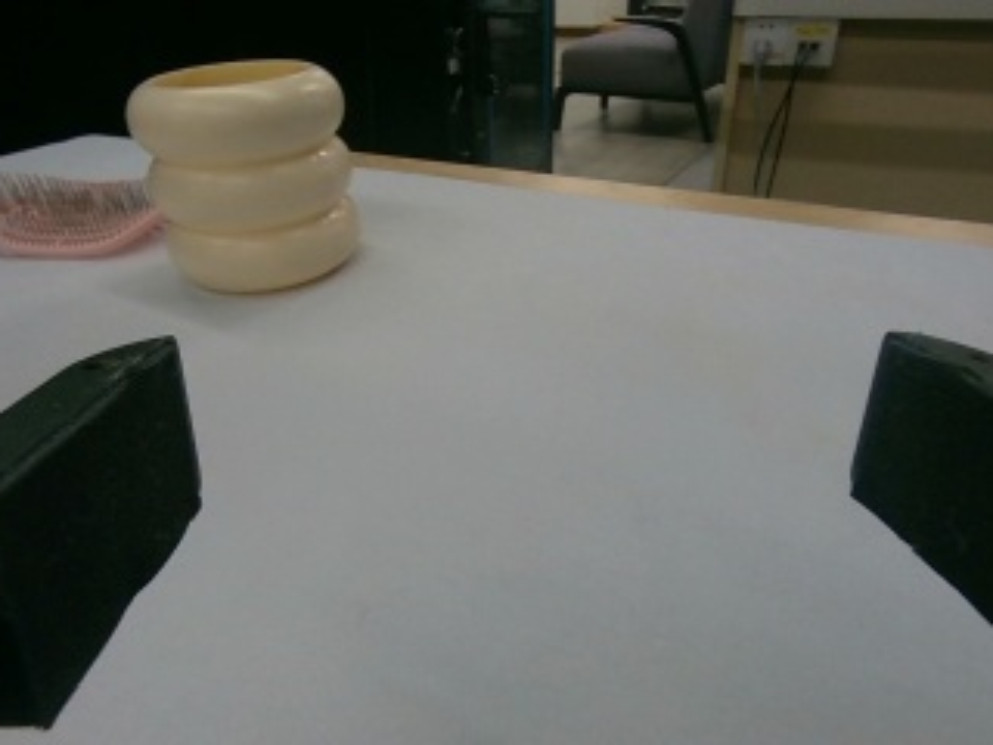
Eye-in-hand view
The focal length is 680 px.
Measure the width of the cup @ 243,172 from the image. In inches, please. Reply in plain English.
The estimated width of the cup @ 243,172 is 4.0 inches.
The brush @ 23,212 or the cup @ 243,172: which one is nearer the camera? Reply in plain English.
The nearer to the camera, of the brush @ 23,212 and the cup @ 243,172, is the cup.
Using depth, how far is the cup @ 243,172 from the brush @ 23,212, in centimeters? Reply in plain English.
Measured point to point, the cup @ 243,172 and the brush @ 23,212 are 20.8 centimeters apart.
